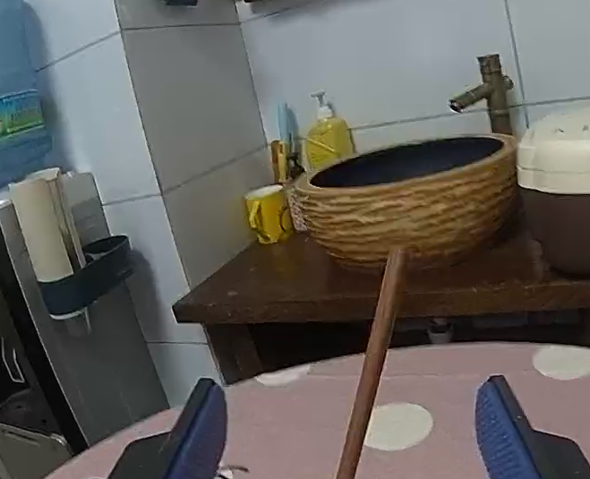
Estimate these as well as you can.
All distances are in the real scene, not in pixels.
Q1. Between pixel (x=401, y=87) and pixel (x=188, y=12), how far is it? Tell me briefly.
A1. The 3D distance between pixel (x=188, y=12) and pixel (x=401, y=87) comes to 46.9 centimetres.

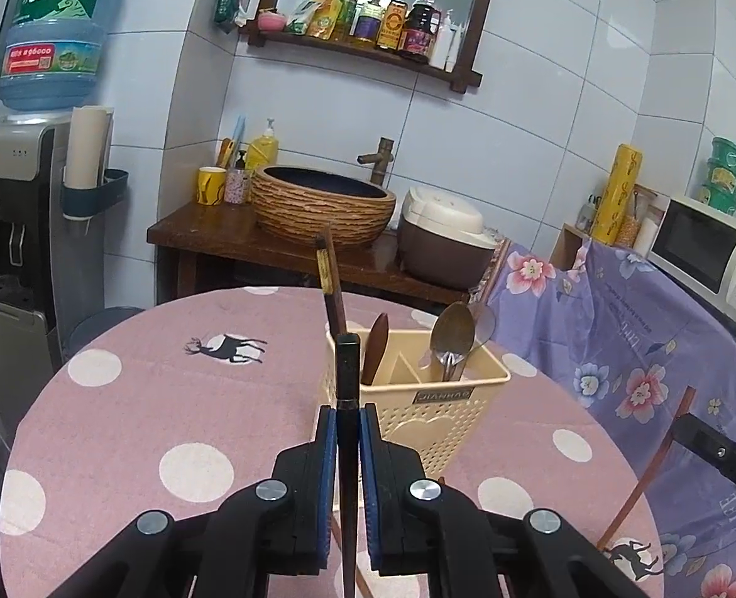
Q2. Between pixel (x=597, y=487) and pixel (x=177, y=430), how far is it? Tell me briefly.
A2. The 3D distance between pixel (x=177, y=430) and pixel (x=597, y=487) comes to 51.6 centimetres.

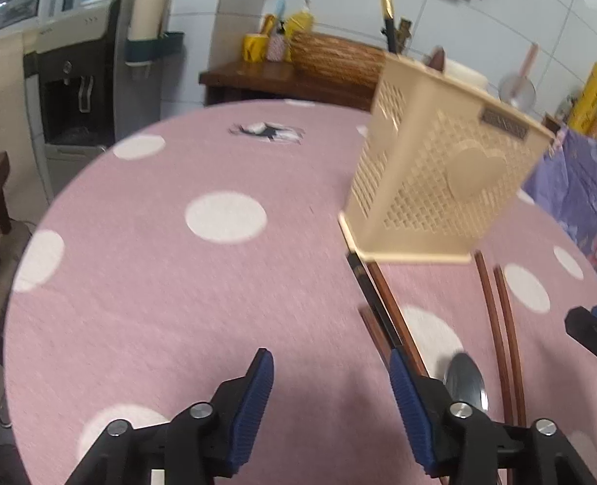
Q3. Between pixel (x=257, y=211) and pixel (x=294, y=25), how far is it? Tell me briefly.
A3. The 3D distance between pixel (x=294, y=25) and pixel (x=257, y=211) comes to 100.6 centimetres.

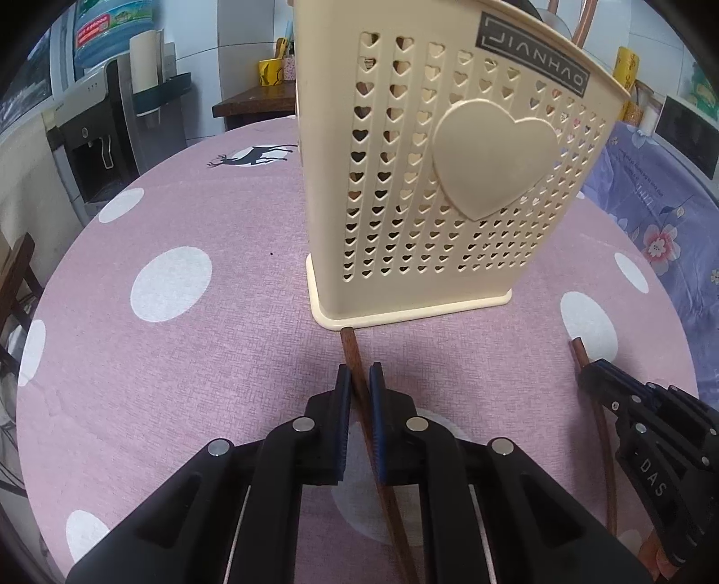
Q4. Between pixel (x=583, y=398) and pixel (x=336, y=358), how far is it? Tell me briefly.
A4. The 3D distance between pixel (x=336, y=358) and pixel (x=583, y=398) comes to 16.1 centimetres.

